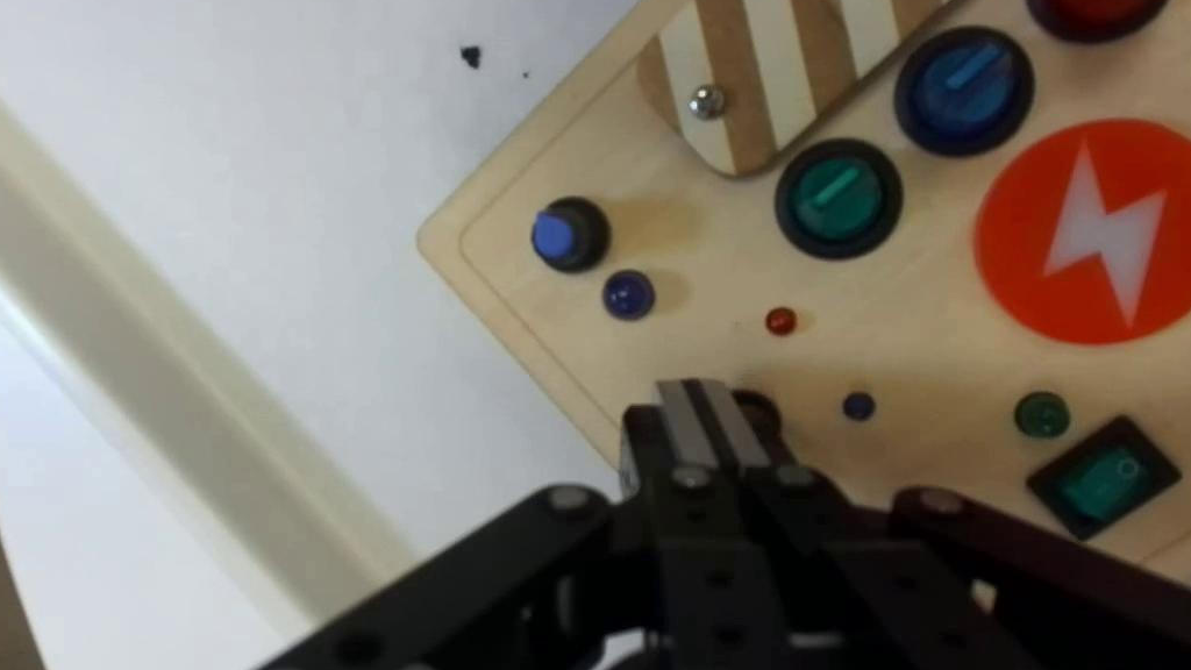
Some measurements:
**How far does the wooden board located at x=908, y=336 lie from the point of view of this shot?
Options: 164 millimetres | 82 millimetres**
164 millimetres

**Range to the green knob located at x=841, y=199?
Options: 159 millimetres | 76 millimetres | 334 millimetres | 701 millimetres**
159 millimetres

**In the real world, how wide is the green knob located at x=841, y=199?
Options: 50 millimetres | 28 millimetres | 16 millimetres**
16 millimetres

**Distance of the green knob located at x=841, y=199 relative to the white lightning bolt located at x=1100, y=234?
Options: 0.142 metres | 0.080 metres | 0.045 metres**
0.045 metres

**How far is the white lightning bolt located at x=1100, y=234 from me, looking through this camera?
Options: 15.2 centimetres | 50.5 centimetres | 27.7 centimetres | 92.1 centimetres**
15.2 centimetres

